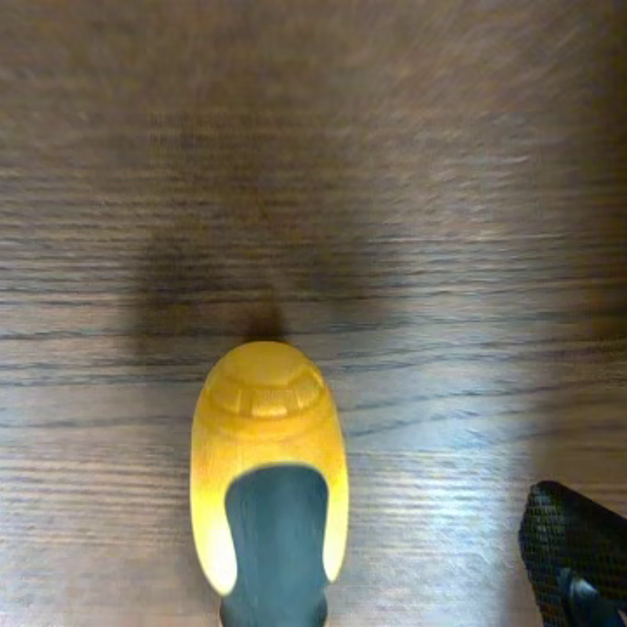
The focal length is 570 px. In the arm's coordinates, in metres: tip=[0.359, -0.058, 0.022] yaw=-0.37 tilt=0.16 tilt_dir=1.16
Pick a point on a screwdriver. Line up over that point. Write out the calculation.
Screwdriver: pixel (270, 488)
Going straight down, the gripper lands at: (254, 509)
Gap right in the image ≈ 0.003 m
Gap up in the image ≈ 0.004 m
Image right, in the arm's axes = (cos(yaw), sin(yaw)) = (cos(-0.37), sin(-0.37)) = (0.932, -0.362)
Image up, in the arm's axes = (-sin(yaw), cos(yaw)) = (0.362, 0.932)
Move = gap right * image right + gap up * image up = 0.003 * (0.932, -0.362) + 0.004 * (0.362, 0.932) = (0.004, 0.003) m
New position = tip + move = (0.359, -0.058) + (0.004, 0.003) = (0.363, -0.055) m
Length of the move = sqrt(0.004^2 + 0.003^2) = 0.005 m
Lined up before the move (within 0.02 m)? 0.005 < 0.02, so yes
